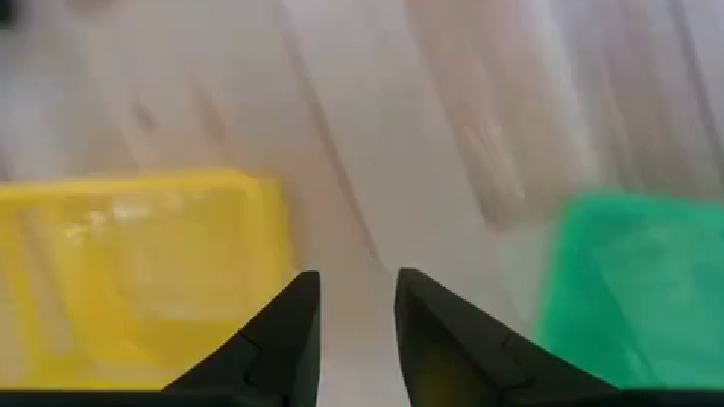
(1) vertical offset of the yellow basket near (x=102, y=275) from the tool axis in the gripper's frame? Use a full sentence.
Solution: The up/down offset of the yellow basket near (x=102, y=275) from the tool axis, in the gripper's frame, is 6.5 cm down.
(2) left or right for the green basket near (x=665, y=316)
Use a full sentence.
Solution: With respect to the fingers, the green basket near (x=665, y=316) is located on the right.
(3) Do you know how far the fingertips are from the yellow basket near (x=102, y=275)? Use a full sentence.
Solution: Measured at the fingertips, my distance to the yellow basket near (x=102, y=275) is 18.6 cm.
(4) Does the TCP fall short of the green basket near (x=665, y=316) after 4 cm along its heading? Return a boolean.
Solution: True
